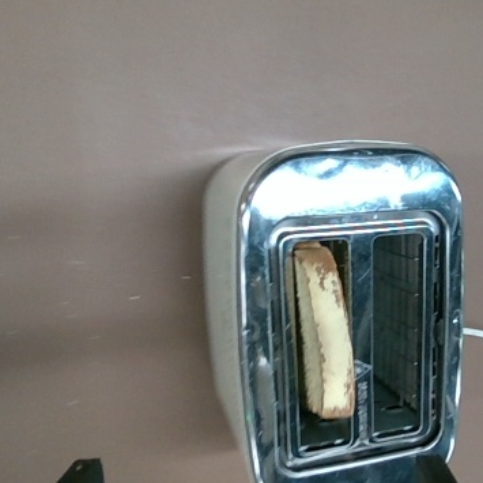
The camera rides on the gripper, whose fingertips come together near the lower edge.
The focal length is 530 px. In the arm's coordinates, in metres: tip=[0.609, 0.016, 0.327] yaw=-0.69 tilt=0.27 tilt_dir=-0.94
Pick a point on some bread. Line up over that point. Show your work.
Bread: pixel (324, 325)
Spot straight below the gripper: (187, 278)
Gap right in the picture ≈ 0.062 m
Gap up in the picture ≈ 0.005 m, after correcting for the viewing angle (in raw pixels, the point is below the landing spot)
Picture right, in the arm's axes = (cos(yaw), sin(yaw)) = (cos(-0.69), sin(-0.69)) = (0.771, -0.637)
Picture up, in the arm's axes = (-sin(yaw), cos(yaw)) = (0.637, 0.771)
Move = gap right × picture right + gap up × picture up = 0.062 × (0.771, -0.637) + 0.005 × (0.637, 0.771) = (0.051, -0.036) m
Goal = tip + move = (0.609, 0.016) + (0.051, -0.036) = (0.660, -0.020) m
Distance to move = √(0.051² + (-0.036)²) = 0.062 m
Lined up before moving (within 0.02 m)? 0.062 ≥ 0.02, so no
